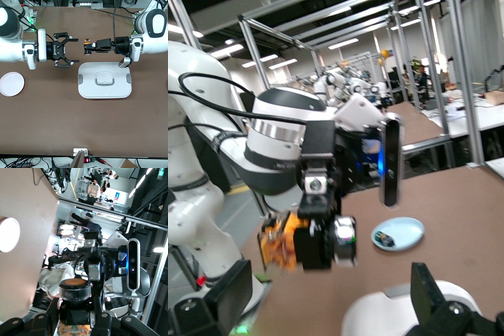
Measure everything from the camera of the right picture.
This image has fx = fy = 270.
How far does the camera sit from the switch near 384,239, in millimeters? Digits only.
932
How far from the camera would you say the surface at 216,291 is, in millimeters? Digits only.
120
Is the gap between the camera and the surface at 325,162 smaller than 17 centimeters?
Nope.
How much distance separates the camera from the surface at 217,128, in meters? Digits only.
0.444
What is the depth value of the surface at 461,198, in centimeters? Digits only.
108.4
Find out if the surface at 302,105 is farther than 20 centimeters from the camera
Yep.
